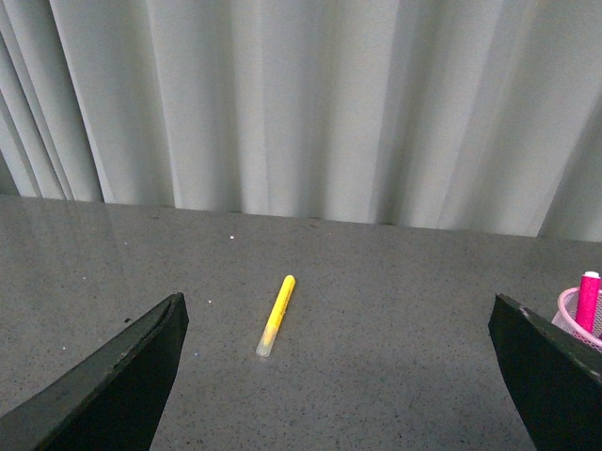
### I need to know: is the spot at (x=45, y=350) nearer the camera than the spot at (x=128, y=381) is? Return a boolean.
False

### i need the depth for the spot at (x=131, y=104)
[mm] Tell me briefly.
It's 617 millimeters away.

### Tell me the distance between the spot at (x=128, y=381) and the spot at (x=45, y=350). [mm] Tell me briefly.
Estimated: 434 millimeters.

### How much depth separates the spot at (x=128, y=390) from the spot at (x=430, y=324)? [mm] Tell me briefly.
About 398 millimeters further away.

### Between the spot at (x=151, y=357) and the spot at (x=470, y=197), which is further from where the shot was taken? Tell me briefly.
The spot at (x=470, y=197) is more distant.

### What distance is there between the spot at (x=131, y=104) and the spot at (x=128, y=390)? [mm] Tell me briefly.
That's roughly 645 millimeters.

